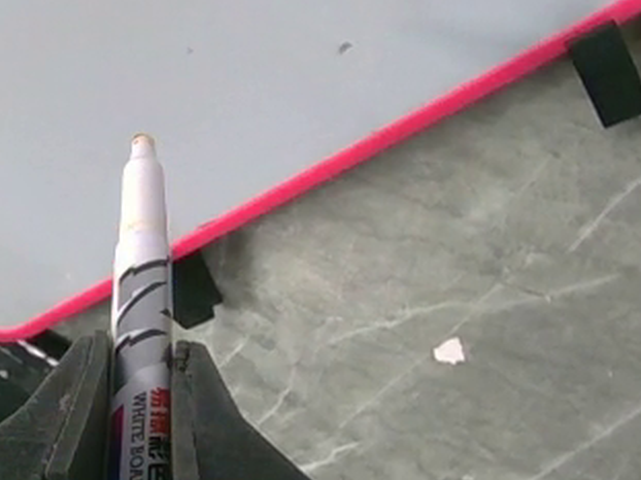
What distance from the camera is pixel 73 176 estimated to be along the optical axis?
11.10 inches

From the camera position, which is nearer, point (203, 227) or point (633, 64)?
point (633, 64)

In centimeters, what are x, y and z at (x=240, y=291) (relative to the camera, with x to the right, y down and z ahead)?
(-3.0, 1.9, 32.5)

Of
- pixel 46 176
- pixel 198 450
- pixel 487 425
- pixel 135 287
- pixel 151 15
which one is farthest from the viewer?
pixel 487 425

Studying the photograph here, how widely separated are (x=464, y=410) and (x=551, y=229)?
66 millimetres

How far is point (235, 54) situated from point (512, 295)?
11.5 cm

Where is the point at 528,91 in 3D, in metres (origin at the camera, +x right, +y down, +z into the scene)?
(0.061, -0.045, 0.283)

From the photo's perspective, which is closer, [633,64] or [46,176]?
[633,64]

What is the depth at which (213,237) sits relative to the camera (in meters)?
0.298

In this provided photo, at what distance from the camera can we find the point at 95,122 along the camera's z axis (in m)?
0.270

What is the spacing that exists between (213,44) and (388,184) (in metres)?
0.079

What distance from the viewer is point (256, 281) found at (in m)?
0.322

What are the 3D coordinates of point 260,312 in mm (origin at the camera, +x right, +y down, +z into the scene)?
(-23, 26, 323)

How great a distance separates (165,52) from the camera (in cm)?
25.6

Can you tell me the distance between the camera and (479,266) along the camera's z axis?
0.296 metres

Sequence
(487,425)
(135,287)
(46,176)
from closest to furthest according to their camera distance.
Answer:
1. (135,287)
2. (46,176)
3. (487,425)

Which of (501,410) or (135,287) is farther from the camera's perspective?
(501,410)

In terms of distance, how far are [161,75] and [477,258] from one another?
4.54 inches

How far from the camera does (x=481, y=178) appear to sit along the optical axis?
0.954ft

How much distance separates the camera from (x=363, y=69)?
0.853 feet

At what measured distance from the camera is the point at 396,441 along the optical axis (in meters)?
0.314

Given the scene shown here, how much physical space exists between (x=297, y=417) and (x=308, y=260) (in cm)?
5.8

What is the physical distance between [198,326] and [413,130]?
114mm
